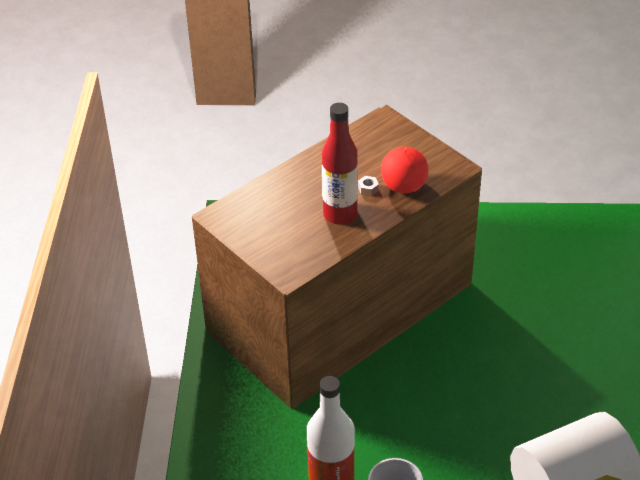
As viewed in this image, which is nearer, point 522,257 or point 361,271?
point 361,271

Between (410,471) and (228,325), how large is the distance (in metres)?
0.455

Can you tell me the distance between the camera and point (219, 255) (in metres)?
2.163

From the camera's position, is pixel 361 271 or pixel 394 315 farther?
pixel 394 315

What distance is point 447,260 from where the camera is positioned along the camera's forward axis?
2.343 meters

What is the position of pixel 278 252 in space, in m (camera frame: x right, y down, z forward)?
(-0.070, 0.021, 2.109)

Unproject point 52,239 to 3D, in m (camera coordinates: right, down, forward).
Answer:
(-0.452, -0.001, 2.107)

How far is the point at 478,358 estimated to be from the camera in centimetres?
232.4

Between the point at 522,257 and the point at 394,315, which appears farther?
the point at 522,257

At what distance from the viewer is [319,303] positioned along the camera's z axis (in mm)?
2119

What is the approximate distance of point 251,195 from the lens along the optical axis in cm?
221.3

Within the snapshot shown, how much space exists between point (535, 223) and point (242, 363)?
69.7cm

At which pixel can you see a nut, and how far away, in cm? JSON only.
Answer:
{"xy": [368, 186], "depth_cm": 219.9}

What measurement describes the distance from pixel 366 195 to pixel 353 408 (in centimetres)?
38.5

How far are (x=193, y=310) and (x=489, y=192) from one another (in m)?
1.373

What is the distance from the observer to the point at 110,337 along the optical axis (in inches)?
102.00

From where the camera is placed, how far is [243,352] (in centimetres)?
229.1

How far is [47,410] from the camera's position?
2.084 m
